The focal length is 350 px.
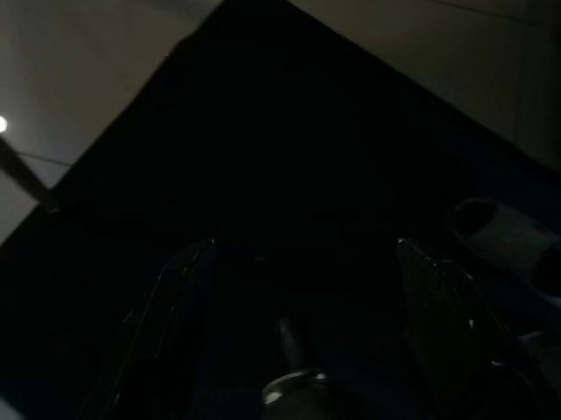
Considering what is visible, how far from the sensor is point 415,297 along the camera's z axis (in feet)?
0.313

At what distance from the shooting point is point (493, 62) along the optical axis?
85.4cm

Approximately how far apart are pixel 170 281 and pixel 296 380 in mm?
269

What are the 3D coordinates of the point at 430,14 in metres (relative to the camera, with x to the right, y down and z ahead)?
(0.368, -0.494, 0.871)

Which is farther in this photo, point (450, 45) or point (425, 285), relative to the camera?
point (450, 45)

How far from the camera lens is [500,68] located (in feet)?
2.795

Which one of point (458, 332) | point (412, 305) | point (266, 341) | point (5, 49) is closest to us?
point (458, 332)

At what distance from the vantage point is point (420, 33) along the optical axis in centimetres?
86.0

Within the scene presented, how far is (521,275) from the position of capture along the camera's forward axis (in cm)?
67.9

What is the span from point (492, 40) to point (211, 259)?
1034mm

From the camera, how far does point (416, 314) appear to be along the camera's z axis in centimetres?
9.4

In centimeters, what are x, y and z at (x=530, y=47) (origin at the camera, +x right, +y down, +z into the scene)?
(61.1, -40.6, 86.3)

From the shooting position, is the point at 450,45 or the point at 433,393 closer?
the point at 433,393

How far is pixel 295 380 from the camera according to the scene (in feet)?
1.017

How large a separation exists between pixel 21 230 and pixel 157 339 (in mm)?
855

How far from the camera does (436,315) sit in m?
0.083

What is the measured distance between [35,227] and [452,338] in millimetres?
868

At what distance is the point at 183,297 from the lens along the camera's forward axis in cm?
7.6

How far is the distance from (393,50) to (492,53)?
0.815ft

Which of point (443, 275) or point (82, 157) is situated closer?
point (443, 275)

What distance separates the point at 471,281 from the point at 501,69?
98.3 cm

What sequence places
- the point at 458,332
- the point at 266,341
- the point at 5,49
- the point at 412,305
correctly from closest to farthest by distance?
the point at 458,332
the point at 412,305
the point at 266,341
the point at 5,49

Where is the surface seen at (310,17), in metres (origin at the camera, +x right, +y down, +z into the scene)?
(0.066, -0.476, 0.851)
